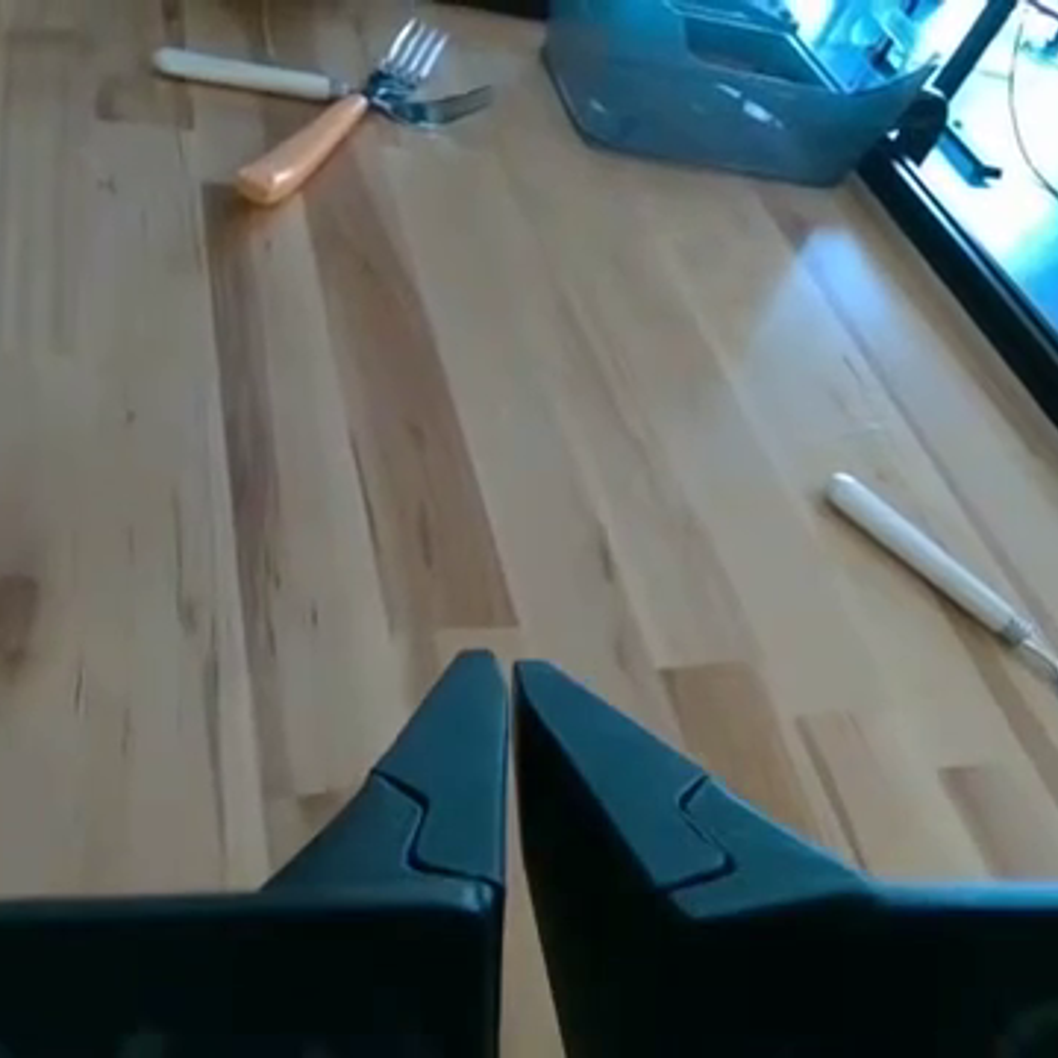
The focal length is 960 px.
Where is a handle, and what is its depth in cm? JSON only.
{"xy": [862, 504], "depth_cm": 38.2}
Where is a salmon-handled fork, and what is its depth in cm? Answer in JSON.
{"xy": [280, 171], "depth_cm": 41.0}
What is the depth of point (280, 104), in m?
0.466
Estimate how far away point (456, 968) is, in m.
0.035
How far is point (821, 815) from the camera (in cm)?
29.3
